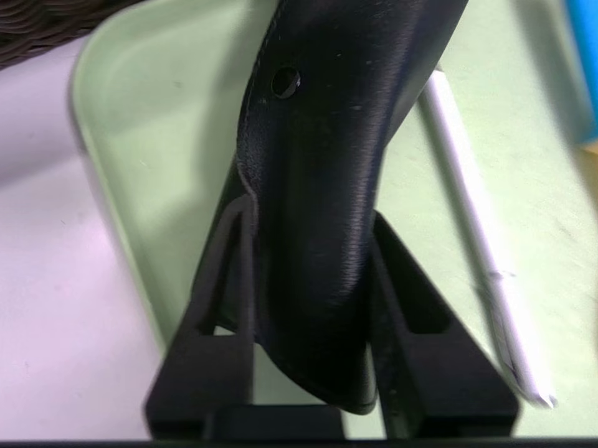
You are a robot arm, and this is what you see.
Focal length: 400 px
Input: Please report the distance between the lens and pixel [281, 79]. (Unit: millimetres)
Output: ~109 mm
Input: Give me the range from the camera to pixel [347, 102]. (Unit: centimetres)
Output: ~10.0 cm
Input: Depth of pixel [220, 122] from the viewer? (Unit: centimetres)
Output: ~16.3 cm
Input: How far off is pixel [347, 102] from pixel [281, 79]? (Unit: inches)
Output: ~0.8 in
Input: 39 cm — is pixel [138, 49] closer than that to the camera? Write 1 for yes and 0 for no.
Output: 1
